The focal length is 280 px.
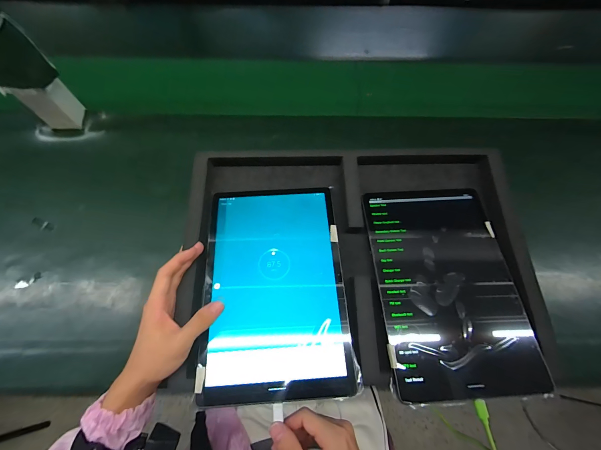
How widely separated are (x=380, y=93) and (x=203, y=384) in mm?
517

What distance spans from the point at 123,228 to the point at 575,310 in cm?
66.7

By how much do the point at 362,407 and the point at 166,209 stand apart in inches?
17.14

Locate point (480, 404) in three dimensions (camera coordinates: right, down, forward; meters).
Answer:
(0.184, 0.184, 0.284)

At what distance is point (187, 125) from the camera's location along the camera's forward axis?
0.439m

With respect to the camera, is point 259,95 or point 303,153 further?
point 259,95

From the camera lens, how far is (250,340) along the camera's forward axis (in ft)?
1.010

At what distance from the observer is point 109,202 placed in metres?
0.398

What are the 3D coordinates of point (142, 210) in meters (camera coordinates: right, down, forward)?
(-0.227, -0.020, 0.396)

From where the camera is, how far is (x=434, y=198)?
38.7 cm

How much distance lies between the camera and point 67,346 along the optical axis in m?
0.332

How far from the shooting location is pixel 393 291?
0.333m

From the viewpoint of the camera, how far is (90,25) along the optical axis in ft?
1.883

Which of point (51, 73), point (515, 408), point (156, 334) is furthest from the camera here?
point (515, 408)

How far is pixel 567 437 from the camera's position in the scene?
94.1 centimetres

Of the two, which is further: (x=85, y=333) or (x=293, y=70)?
(x=293, y=70)

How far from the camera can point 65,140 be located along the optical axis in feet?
1.410

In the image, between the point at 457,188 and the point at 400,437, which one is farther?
the point at 400,437

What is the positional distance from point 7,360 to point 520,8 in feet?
3.264

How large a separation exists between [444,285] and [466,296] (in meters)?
0.026

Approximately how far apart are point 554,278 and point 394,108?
35.7cm

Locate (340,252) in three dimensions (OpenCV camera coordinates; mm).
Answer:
(51, 36, 353)

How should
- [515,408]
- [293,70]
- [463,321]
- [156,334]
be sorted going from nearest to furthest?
[156,334] → [463,321] → [293,70] → [515,408]
